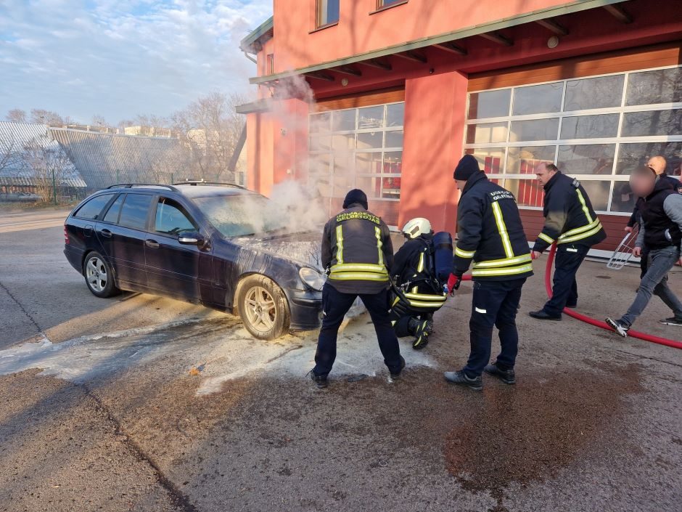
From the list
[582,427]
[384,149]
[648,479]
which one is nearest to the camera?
[648,479]

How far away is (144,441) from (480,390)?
2392 mm

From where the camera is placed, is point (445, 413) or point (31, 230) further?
point (31, 230)

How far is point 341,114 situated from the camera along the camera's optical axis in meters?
12.1

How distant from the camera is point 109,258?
5496mm

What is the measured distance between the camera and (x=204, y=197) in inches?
197

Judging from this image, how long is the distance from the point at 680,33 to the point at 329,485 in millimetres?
8530

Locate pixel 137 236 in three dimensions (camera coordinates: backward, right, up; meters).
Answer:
(-5.10, -2.47, 0.24)

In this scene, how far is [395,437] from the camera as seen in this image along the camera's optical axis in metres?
2.67

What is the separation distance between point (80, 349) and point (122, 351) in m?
0.43

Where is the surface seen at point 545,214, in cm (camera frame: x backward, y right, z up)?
(-471, 229, 46)

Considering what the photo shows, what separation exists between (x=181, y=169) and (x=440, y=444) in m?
36.2

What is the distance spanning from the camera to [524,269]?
10.3 feet

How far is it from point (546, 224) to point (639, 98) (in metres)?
4.96

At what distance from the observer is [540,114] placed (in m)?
8.70

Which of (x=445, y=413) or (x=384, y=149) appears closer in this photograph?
(x=445, y=413)

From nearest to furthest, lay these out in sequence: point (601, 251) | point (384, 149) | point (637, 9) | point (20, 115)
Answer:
1. point (637, 9)
2. point (601, 251)
3. point (384, 149)
4. point (20, 115)

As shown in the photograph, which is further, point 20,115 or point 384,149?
point 20,115

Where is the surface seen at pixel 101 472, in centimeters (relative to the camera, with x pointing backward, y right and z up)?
(-235, -133, -121)

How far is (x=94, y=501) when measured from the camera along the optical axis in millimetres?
2139

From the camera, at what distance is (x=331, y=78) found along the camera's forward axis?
11.5 metres

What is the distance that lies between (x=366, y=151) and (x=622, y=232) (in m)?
6.41

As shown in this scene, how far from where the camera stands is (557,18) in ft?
24.3
